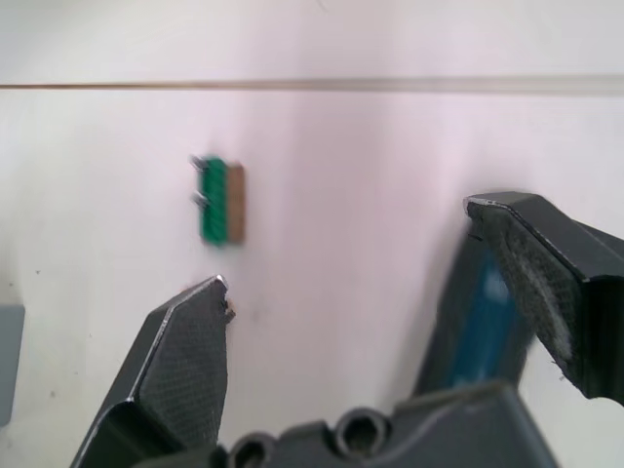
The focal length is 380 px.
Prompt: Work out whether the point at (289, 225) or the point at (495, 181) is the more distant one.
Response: point at (289, 225)

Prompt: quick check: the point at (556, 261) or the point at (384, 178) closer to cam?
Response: point at (556, 261)

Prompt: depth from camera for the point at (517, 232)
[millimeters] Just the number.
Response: 77

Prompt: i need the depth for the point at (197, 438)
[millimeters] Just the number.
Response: 73

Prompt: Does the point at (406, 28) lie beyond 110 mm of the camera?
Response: yes

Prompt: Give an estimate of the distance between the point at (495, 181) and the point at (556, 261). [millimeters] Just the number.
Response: 83

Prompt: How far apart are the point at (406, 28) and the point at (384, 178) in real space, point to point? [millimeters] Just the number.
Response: 64

